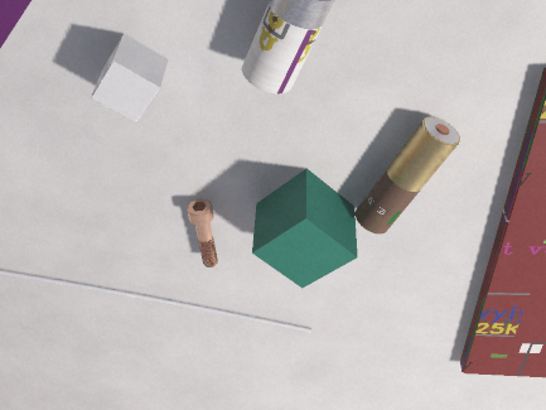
Out of the battery at <288, 29> and the point at <510, 289>, which is closer in? Reply in plain English.
=> Looking at the battery at <288, 29> and the point at <510, 289>, the camera sits closer to the battery at <288, 29>.
Which is nearer to us in this shot, the bolt at <203, 228> or the block at <130, 78>? Reply in plain English.
=> Weighing the bolt at <203, 228> against the block at <130, 78> for camera distance, the nearer is the block.
quick q: the point at <4, 10> under 50 centimeters from the cam? Return a boolean.
=> True
Which of the point at <175, 105> or the point at <320, 376> is the shorter distance from the camera? Reply in plain English.
=> The nearer to the camera, of the point at <175, 105> and the point at <320, 376>, is the point at <175, 105>.
What's the z-distance of the cube at <305, 230> from the camera? Reply in plain English.
=> The distance from the camera to the cube at <305, 230> comes out to 35.2 centimeters.
Does the camera see the point at <256, 225> at a greater distance than the point at <363, 47>? Return a boolean.
=> True
How far is the point at <54, 88> from where the picture was taken? Reply in plain English.
=> Relative to the camera, the point at <54, 88> sits at a depth of 34.2 centimeters.
